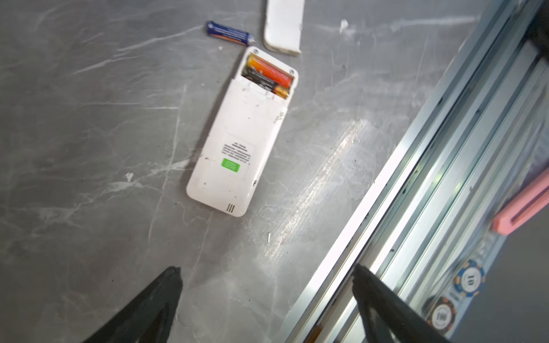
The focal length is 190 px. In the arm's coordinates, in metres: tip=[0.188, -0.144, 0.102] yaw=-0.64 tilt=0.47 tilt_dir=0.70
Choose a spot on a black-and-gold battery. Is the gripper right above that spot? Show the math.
Black-and-gold battery: at (264, 84)
Spot straight below the gripper: (254, 222)
Offset right in the image ≈ 0.009 m
Offset up in the image ≈ 0.122 m
Image right, in the arm's axes = (cos(yaw), sin(yaw)) = (cos(-0.64), sin(-0.64)) = (0.802, -0.597)
Image up, in the arm's axes = (-sin(yaw), cos(yaw)) = (0.597, 0.802)
Move = offset right × image right + offset up × image up = 0.009 × (0.802, -0.597) + 0.122 × (0.597, 0.802) = (0.080, 0.092) m
Goal = tip + move = (0.188, -0.144) + (0.080, 0.092) = (0.268, -0.052) m
Length of the move = √(0.080² + 0.092²) = 0.122 m
Lined up (within 0.02 m)? 0.122 ≥ 0.02, so no
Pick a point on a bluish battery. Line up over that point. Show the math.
Bluish battery: at (230, 33)
Spot straight below the gripper: (254, 222)
Offset right in the image ≈ -0.022 m
Offset up in the image ≈ 0.167 m
Image right, in the arm's axes = (cos(yaw), sin(yaw)) = (cos(-0.64), sin(-0.64)) = (0.802, -0.597)
Image up, in the arm's axes = (-sin(yaw), cos(yaw)) = (0.597, 0.802)
Move = offset right × image right + offset up × image up = -0.022 × (0.802, -0.597) + 0.167 × (0.597, 0.802) = (0.082, 0.147) m
Goal = tip + move = (0.188, -0.144) + (0.082, 0.147) = (0.270, 0.003) m
Length of the move = √(0.082² + 0.147²) = 0.168 m
Lined up to begin with (within 0.02 m)? 0.168 ≥ 0.02, so no
